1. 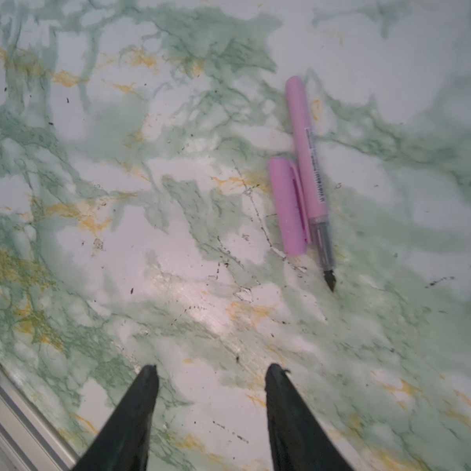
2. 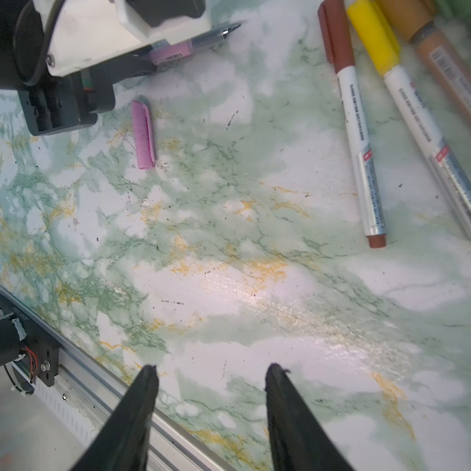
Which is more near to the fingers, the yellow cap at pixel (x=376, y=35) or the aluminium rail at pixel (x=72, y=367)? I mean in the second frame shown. The yellow cap
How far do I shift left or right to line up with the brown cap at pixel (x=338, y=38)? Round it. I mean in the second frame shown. Right by 8 centimeters
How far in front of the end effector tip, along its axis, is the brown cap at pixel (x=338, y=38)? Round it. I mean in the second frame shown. 12 centimeters
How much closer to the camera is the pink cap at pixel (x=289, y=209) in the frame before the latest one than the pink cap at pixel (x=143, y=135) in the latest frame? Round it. 8 centimeters
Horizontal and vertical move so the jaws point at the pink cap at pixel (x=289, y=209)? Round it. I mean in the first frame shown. Right by 5 centimeters, up by 3 centimeters
